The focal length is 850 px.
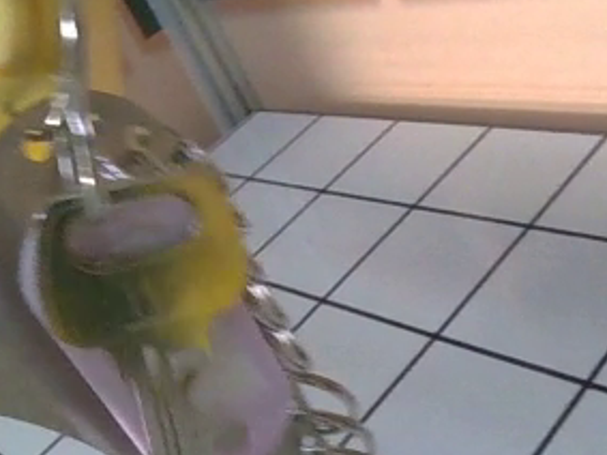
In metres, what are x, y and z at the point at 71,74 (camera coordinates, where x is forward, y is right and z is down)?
(0.106, -0.028, -0.019)

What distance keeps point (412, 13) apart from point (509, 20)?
9.0 centimetres

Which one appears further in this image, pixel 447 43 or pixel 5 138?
pixel 447 43

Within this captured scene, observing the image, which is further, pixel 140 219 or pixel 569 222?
pixel 569 222

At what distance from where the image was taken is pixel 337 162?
70.6 cm

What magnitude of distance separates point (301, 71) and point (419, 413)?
1.491 feet

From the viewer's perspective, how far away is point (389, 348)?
49.0 centimetres

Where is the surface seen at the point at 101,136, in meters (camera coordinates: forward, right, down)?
(0.106, -0.025, -0.011)

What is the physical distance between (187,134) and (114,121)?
0.80m

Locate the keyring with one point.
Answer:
(65, 65)

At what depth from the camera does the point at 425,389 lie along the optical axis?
45.0 cm

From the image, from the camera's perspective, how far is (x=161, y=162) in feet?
0.35

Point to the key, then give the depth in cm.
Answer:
[140,243], 10.3 cm

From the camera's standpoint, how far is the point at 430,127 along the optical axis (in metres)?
0.68

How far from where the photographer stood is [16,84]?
105 mm

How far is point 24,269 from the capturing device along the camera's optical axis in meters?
0.10

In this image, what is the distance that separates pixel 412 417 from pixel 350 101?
413mm

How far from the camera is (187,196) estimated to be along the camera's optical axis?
0.11 metres

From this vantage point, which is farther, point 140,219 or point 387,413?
point 387,413
